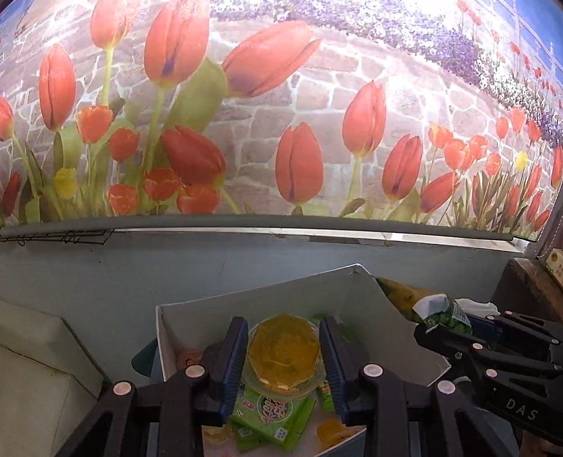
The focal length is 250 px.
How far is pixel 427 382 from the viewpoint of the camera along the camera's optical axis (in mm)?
227

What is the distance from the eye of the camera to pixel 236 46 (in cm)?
22.4

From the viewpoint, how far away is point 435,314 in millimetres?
128

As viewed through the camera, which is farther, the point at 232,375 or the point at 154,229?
the point at 154,229

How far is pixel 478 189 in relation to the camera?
33.7 centimetres

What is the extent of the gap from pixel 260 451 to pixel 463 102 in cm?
54.1

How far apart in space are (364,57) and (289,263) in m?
0.33

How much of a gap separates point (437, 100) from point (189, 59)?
0.32 meters

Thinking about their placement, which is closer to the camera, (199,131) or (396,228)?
(199,131)

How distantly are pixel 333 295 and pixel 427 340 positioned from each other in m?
0.23

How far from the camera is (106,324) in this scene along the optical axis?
0.46m

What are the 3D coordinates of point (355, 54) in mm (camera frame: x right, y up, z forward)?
(85, 211, 236)

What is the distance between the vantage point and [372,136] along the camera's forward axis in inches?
11.39

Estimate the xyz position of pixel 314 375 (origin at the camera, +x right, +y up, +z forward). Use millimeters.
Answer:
(16, -70, 104)

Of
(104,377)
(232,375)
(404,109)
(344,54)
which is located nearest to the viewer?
(232,375)

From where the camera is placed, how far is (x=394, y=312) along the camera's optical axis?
0.29m

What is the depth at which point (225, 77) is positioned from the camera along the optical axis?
0.793ft

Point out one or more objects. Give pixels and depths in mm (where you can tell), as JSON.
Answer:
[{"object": "clear yellow jelly cup", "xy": [284, 354]}, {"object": "tulip mural", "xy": [289, 120], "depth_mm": 274}, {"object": "white cardboard box", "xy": [191, 315], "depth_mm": 274}]
